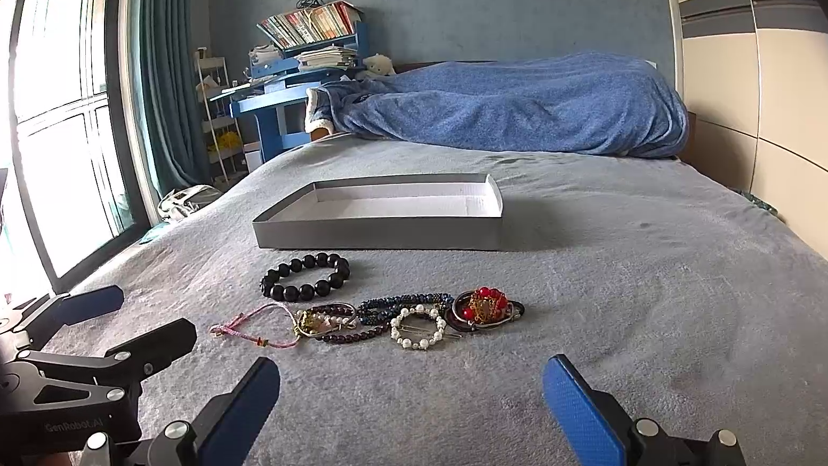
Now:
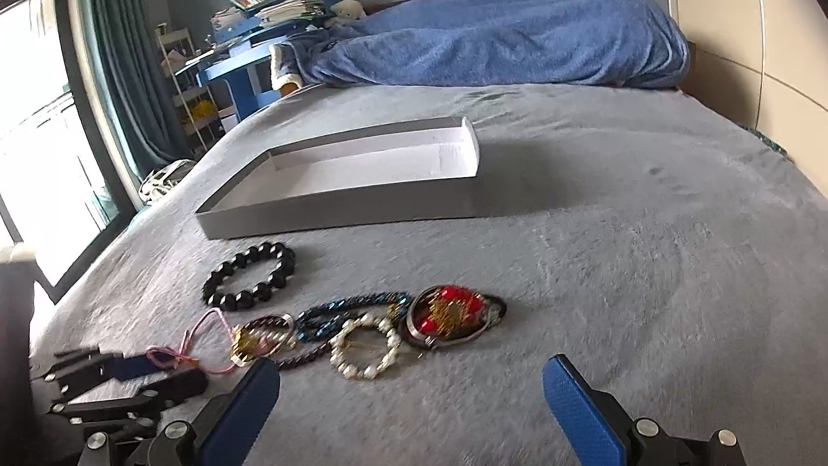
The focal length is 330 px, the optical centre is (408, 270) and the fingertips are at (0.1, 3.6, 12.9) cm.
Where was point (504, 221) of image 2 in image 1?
[520, 255]
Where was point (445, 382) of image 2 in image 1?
[482, 353]
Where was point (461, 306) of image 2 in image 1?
[492, 303]
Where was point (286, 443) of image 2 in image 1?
[352, 392]
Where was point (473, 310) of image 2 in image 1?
[501, 306]
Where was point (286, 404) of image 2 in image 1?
[350, 365]
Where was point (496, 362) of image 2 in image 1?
[519, 341]
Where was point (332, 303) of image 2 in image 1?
[387, 299]
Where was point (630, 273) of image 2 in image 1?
[618, 293]
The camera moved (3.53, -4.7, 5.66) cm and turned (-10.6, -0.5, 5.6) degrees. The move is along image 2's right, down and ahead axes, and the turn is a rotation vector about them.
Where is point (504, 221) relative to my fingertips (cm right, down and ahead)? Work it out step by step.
Match in image 1: (520, 255)
Lens distortion: small
With the camera's turn undone = (520, 255) rotated by (10.6, 0.5, -5.6) degrees = (521, 181)
Disparity in y = 181 - 221 = -40 px
Pixels from centre = 181 - 270 = -89 px
Depth = (focal length * move down - pixels from centre * move ahead) / disparity = (330 * (-4.7) - (-89) * 5.66) / (-40) = (-1551 - (-503.74)) / (-40) = -1047.26 / (-40) = 26.2 cm
Right of the camera ~ 8.0 cm
Down from the camera ~ -4.1 cm
Offset = (right, down, depth) - fingertips = (8.0, -4.1, 26.2) - (0.1, 3.6, 12.9) = (7.9, -7.7, 13.3) cm
Between the fingers? no
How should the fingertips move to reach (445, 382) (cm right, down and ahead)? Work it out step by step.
Match in image 1: (482, 353)
Lens distortion: small
With the camera's turn undone = (482, 353) rotated by (10.6, 0.5, -5.6) degrees = (488, 283)
Disparity in y = 283 - 382 = -99 px
Pixels from centre = 283 - 270 = 13 px
Depth = (focal length * move down - pixels from centre * move ahead) / disparity = (330 * (-4.7) - 13 * 5.66) / (-99) = (-1551 - 73.58) / (-99) = -1624.58 / (-99) = 16.4 cm
Right of the camera ~ 2.0 cm
Down from the camera ~ 5.8 cm
Offset = (right, down, depth) - fingertips = (2.0, 5.8, 16.4) - (0.1, 3.6, 12.9) = (1.9, 2.2, 3.5) cm
Between the fingers? no
